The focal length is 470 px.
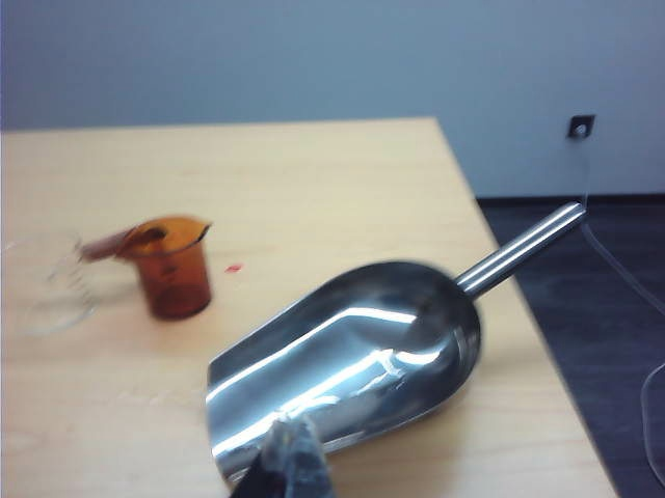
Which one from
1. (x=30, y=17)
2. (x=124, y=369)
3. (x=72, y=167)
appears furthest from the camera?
(x=30, y=17)

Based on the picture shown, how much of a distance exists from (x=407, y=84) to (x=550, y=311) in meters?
0.916

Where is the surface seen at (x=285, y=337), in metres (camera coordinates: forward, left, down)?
(0.315, 0.036, 0.060)

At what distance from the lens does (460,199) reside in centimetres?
51.7

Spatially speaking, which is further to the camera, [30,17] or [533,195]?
[533,195]

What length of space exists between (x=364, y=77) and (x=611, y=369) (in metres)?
1.202

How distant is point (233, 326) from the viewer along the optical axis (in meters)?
0.359

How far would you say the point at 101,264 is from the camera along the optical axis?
0.437 meters

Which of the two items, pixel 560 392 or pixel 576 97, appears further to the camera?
pixel 576 97

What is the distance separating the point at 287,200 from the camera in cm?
53.1

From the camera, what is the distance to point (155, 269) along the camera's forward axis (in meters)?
0.340

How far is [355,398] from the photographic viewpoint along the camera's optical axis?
28.6 cm

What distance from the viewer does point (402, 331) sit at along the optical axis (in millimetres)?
314

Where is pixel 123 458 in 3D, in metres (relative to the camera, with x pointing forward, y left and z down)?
(0.269, 0.122, 0.119)

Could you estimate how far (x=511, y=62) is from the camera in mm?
1687

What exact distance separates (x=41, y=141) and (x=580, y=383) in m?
1.307

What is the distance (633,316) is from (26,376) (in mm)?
1579

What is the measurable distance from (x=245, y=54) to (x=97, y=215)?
126.0 cm

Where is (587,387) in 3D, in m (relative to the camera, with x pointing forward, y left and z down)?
(1.228, -0.644, 0.363)

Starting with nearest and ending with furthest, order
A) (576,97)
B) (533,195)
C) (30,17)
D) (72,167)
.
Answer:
(72,167) < (30,17) < (576,97) < (533,195)

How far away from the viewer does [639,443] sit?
108.3 centimetres

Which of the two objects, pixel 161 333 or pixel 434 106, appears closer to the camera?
pixel 161 333

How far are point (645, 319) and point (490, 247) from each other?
128.5 centimetres
